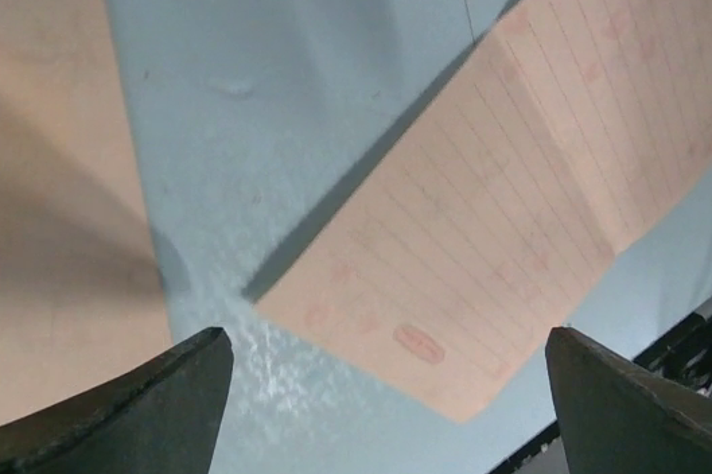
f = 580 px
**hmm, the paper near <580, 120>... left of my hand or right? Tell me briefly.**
I'd say right.

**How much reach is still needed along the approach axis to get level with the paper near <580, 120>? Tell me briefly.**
The paper near <580, 120> is 88 mm ahead.

